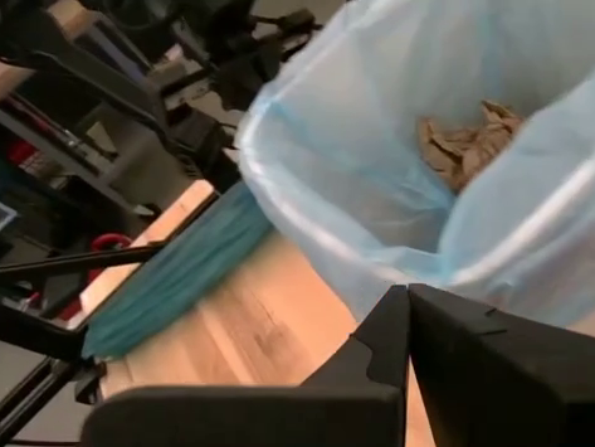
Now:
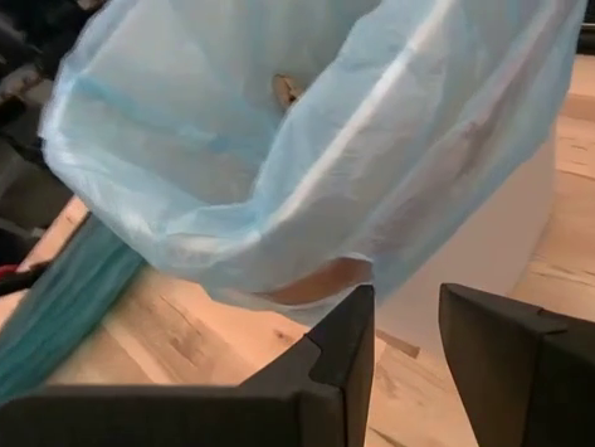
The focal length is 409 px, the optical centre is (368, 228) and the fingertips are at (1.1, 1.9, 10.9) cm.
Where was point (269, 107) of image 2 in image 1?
[410, 145]
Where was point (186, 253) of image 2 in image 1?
[379, 279]
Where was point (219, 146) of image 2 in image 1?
[367, 174]
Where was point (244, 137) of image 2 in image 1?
[388, 170]
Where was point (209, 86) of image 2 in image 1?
[373, 121]
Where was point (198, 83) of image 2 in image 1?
[365, 118]
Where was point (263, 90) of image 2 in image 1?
[409, 129]
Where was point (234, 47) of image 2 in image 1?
[395, 91]
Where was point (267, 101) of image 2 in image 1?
[410, 139]
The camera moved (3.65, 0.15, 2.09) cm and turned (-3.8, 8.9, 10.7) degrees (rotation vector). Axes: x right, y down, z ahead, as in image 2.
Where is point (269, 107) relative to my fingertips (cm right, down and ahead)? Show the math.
In image 1: (410, 145)
Lens distortion: small
Corrected for the turn = (410, 145) rotated by (3.8, -8.9, -10.7) degrees = (328, 116)
Disparity in x = 328 - 269 = 59 px
Pixels from centre = 328 - 368 = -40 px
Depth = (focal length * move right - pixels from centre * move ahead) / disparity = (409 * 3.65 - (-40) * 2.09) / 59 = (1492.85 - (-83.6)) / 59 = 1576.45 / 59 = 26.7 cm
Right of the camera = (x - centre x) * depth / focal length = (269 - 368) * 26.7 / 409 = -6.5 cm
Down from the camera = (y - centre y) * depth / focal length = (107 - 228) * 26.7 / 409 = -7.9 cm
Offset = (right, down, depth) - fingertips = (-6.5, -7.9, 26.7) - (1.1, 1.9, 10.9) = (-7.6, -9.8, 15.8) cm
Would closing now pinch that exact spot? no
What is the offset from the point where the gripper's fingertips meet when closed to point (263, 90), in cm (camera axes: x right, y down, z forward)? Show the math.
In image 1: (409, 129)
Lens distortion: small
Corrected for the turn = (409, 129) rotated by (3.8, -8.9, -10.7) degrees = (324, 100)
Disparity in x = 324 - 263 = 61 px
Pixels from centre = 324 - 368 = -44 px
Depth = (focal length * move right - pixels from centre * move ahead) / disparity = (409 * 3.65 - (-44) * 2.09) / 61 = (1492.85 - (-91.96)) / 61 = 1584.81 / 61 = 26.0 cm
Right of the camera = (x - centre x) * depth / focal length = (263 - 368) * 26.0 / 409 = -6.7 cm
Down from the camera = (y - centre y) * depth / focal length = (90 - 228) * 26.0 / 409 = -8.8 cm
Offset = (right, down, depth) - fingertips = (-6.7, -8.8, 26.0) - (1.1, 1.9, 10.9) = (-7.8, -10.7, 15.1) cm
Would closing now pinch that exact spot? no
